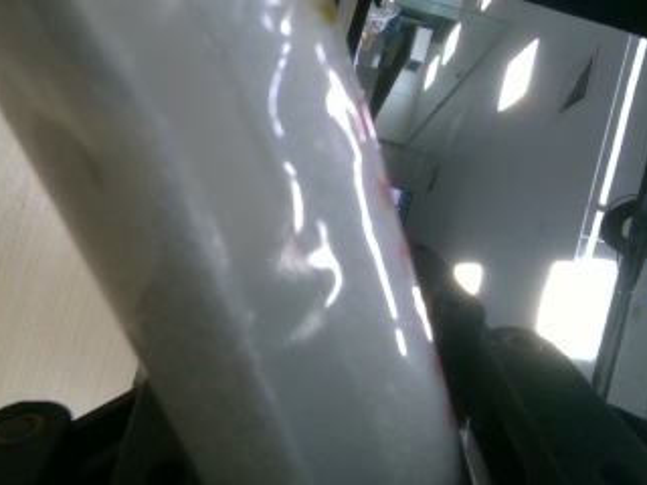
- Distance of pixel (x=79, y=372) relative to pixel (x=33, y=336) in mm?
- 113mm
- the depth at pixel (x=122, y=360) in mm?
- 497mm
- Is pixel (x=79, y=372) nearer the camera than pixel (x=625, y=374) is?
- Yep
